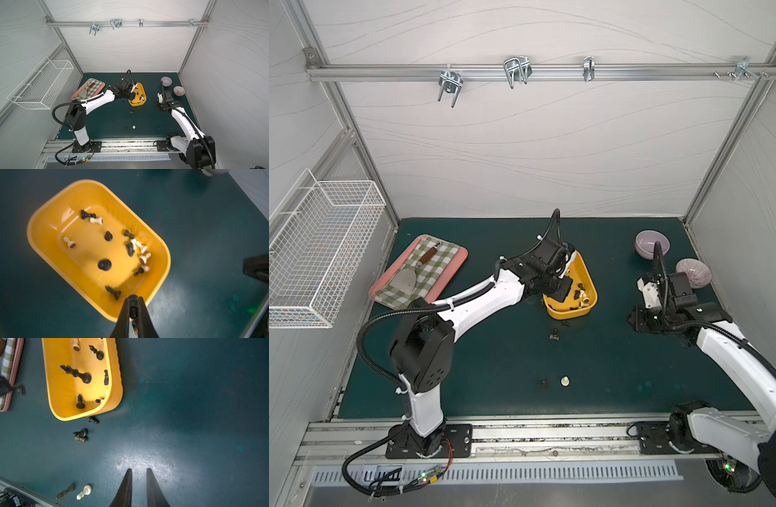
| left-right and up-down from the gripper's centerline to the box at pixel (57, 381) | Left: 19.1 centimetres / up: 6.5 centimetres |
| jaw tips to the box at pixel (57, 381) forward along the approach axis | 18.0 centimetres |
